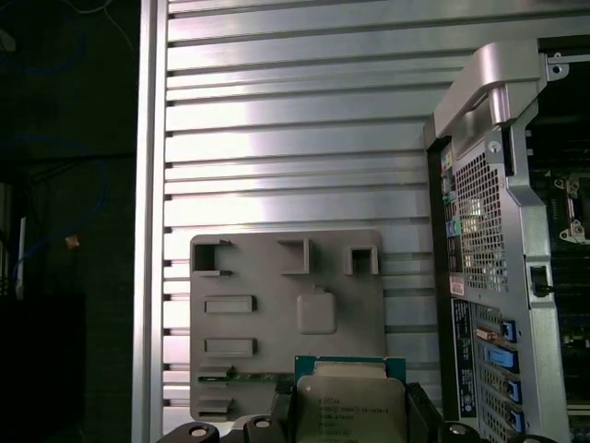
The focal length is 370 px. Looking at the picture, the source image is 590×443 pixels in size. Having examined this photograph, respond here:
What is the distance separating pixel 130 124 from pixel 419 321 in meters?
1.306

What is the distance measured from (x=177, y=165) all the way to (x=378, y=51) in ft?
0.917

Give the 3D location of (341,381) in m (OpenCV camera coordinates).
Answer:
(0.016, 0.055, 0.129)

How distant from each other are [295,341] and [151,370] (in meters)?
0.172

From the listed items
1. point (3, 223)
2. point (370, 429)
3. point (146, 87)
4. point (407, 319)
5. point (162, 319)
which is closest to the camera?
point (370, 429)

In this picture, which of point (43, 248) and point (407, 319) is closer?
point (407, 319)

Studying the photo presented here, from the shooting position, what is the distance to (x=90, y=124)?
1.366 meters

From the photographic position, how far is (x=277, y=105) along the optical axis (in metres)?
0.440

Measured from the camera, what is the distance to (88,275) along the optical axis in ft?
4.301

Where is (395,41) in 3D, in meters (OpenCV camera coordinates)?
(0.121, -0.222, 0.435)

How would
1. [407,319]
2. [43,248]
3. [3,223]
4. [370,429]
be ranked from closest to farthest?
[370,429]
[407,319]
[3,223]
[43,248]

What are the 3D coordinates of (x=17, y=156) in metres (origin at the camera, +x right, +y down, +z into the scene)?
(-1.066, -0.266, 1.381)

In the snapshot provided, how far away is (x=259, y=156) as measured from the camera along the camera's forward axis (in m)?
0.435

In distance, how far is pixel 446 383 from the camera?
14.66 inches

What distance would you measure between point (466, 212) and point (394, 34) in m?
0.244

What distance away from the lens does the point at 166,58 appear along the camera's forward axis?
460 millimetres

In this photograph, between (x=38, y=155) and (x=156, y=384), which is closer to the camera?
(x=156, y=384)

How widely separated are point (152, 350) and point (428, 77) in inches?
17.84

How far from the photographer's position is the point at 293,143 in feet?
1.419

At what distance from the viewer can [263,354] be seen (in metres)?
0.401

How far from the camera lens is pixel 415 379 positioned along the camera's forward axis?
0.390 metres

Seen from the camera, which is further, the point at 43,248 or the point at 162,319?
the point at 43,248

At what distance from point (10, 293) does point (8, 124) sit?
0.730m
